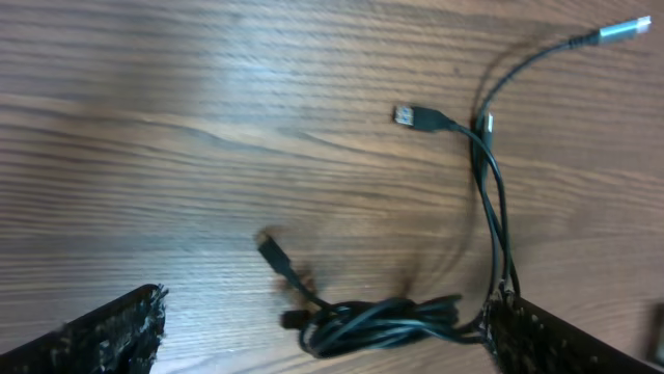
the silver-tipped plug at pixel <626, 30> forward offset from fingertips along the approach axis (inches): 10.7
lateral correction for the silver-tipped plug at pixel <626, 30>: right
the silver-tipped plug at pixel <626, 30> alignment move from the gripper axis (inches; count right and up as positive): (10.7, 2.6)
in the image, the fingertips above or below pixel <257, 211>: below
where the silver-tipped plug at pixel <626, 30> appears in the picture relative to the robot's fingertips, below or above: above
